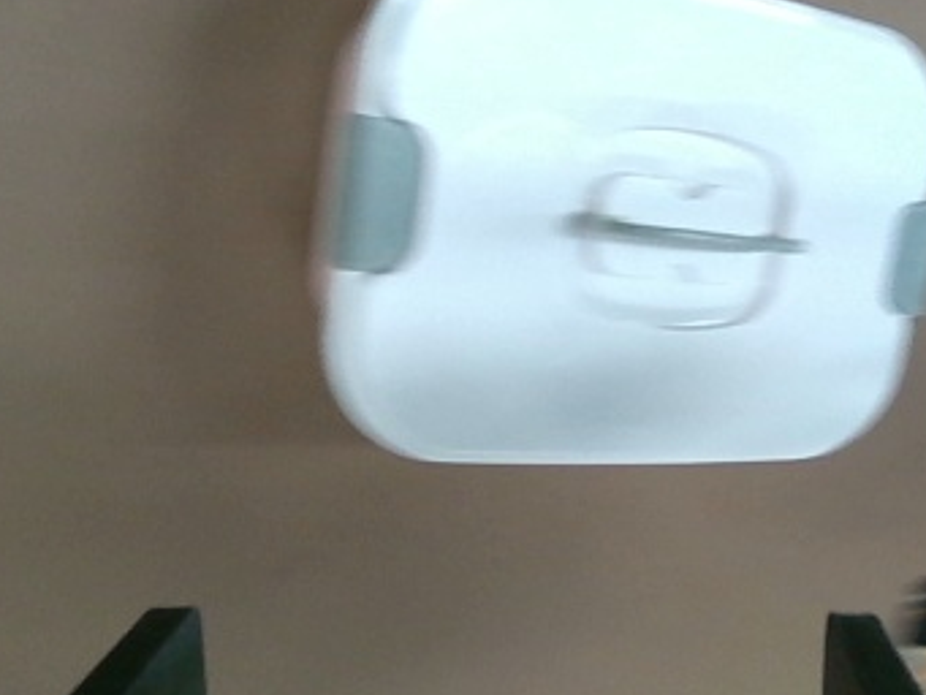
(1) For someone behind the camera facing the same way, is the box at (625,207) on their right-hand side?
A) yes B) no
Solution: A
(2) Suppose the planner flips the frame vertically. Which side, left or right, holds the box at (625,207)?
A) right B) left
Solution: A
